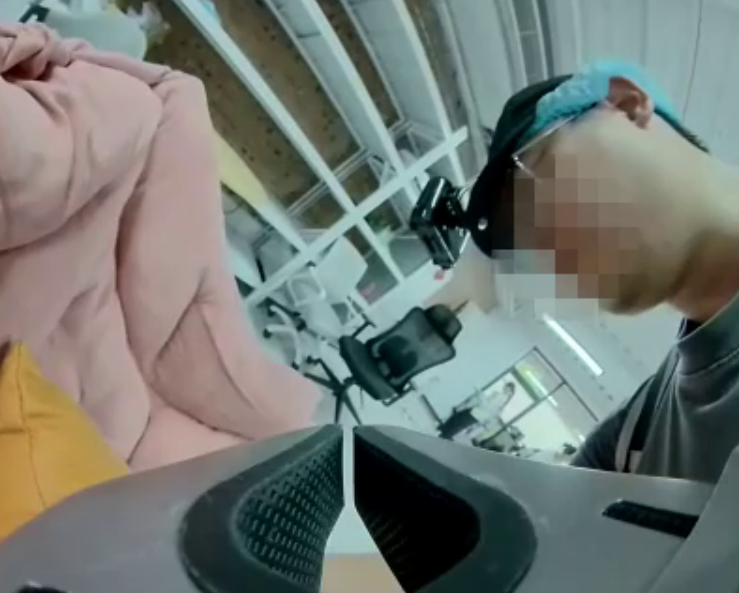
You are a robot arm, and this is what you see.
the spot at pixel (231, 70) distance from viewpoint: 151.1 cm.
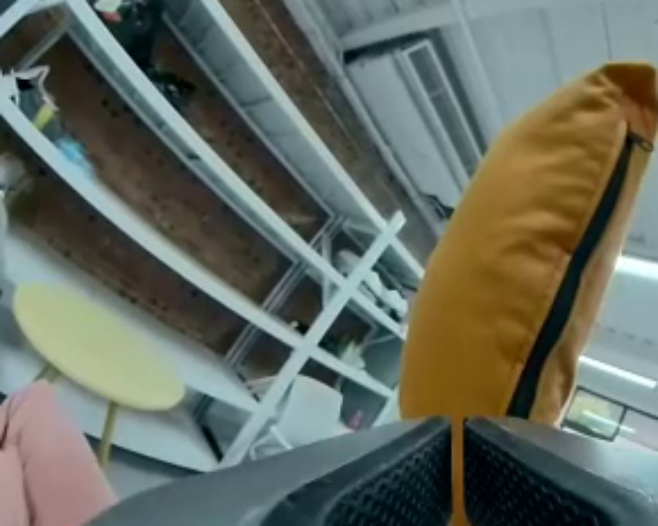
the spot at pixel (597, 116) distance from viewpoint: 15.7 cm.
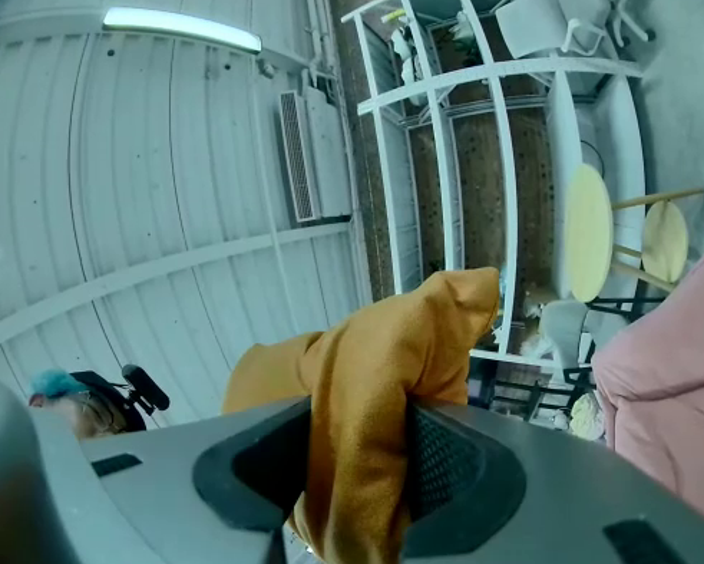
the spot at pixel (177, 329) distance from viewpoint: 145.5 cm.
